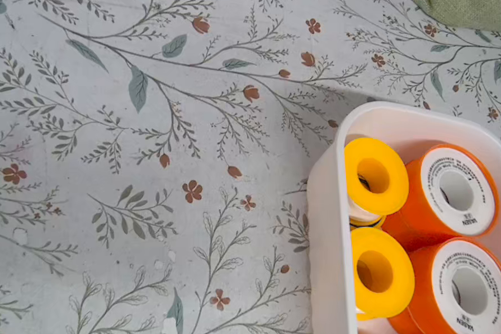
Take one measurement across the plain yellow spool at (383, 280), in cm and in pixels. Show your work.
Actual size ≈ 5.7 cm
Edge pixels: (380, 229), (386, 317)
Size in pixels = √((386 − 380)² + (317 − 229)²) = 88 px
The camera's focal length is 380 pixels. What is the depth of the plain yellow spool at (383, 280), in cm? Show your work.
Depth = focal length × actual size ÷ size in pixels = 380 × 5.7 ÷ 88 = 24.6 cm
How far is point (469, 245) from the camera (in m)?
0.27
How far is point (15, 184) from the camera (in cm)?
25.7
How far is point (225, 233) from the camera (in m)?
0.28
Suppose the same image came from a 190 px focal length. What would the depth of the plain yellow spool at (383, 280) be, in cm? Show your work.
Depth = focal length × actual size ÷ size in pixels = 190 × 5.7 ÷ 88 = 12.3 cm
